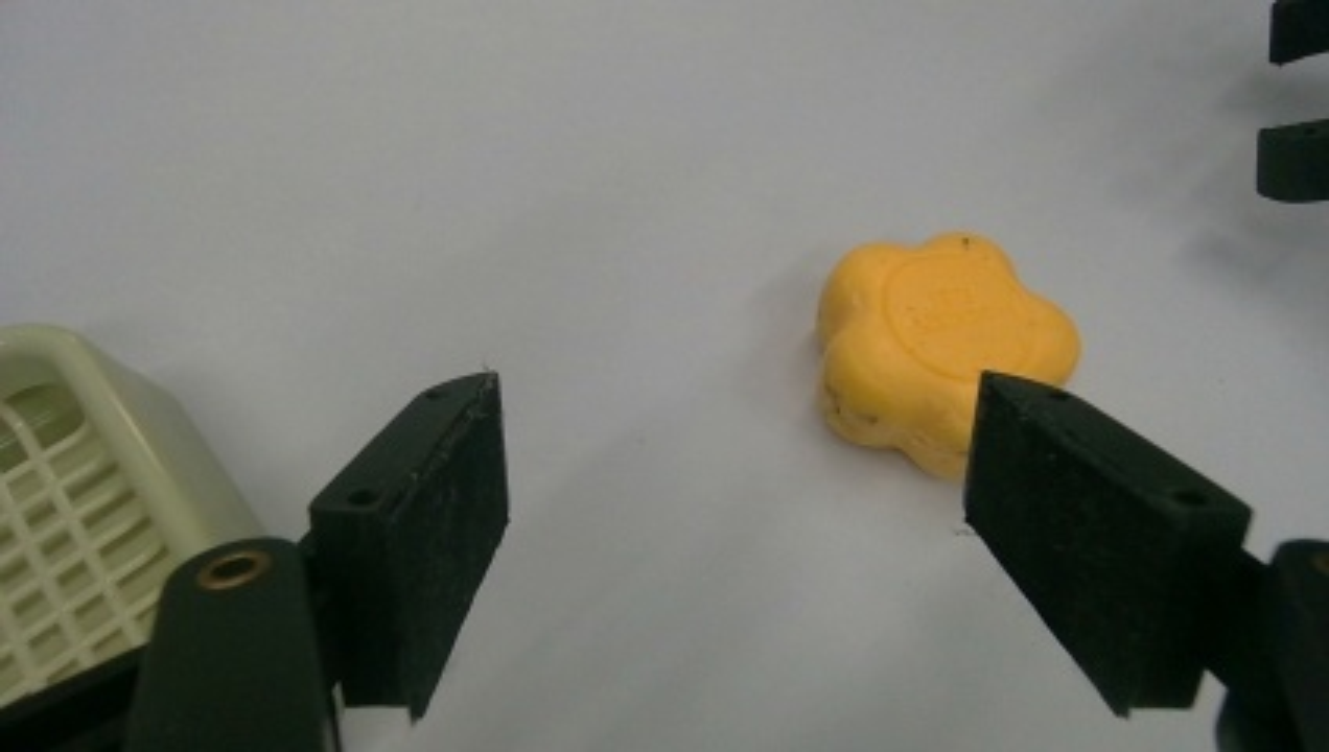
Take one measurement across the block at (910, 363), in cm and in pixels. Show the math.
Real size ≈ 6.1 cm
Endpoints: (840, 435), (1010, 264)
Size in the image = √((1010 - 840)² + (435 - 264)²) = 241 px
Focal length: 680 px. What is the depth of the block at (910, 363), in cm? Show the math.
Depth = focal length × real size / size in the image = 680 × 6.1 / 241 = 17.2 cm
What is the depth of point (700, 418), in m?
0.18
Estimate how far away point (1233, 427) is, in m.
0.19
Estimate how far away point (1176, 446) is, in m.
0.18
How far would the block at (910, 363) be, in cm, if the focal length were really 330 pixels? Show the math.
Depth = focal length × real size / size in the image = 330 × 6.1 / 241 = 8.4 cm
